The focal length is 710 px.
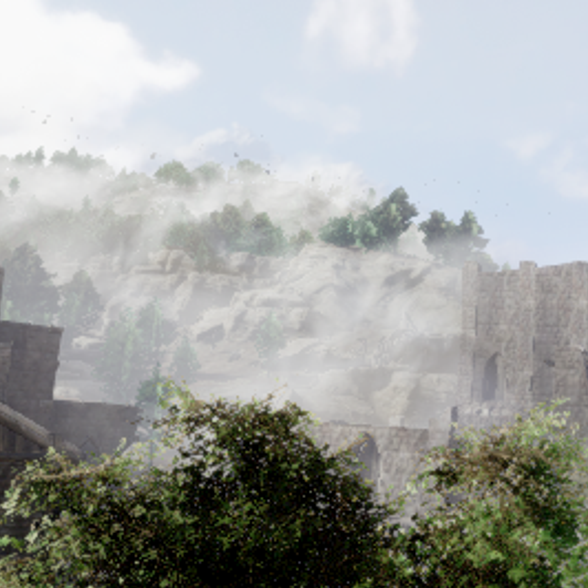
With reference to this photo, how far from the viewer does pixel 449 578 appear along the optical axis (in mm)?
4543

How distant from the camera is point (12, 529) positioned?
69.1ft

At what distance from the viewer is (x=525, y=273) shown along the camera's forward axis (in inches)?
2279

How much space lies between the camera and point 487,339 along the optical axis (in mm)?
58800

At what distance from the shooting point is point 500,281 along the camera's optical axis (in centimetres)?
5920

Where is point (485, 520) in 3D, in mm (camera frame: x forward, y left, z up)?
(4117, -1177, -1377)

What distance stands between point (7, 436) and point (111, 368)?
5299cm

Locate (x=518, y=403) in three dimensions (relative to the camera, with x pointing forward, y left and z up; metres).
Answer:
(56.02, -18.72, -9.09)

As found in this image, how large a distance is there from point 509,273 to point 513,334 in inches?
212

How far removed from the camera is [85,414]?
47956mm

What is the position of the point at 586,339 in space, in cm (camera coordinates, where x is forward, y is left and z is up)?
(5432, -2377, -372)

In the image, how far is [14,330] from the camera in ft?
149

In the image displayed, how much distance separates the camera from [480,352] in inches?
2318

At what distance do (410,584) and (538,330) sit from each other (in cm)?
5579

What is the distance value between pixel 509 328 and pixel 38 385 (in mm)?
36212

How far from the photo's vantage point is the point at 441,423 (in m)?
39.0
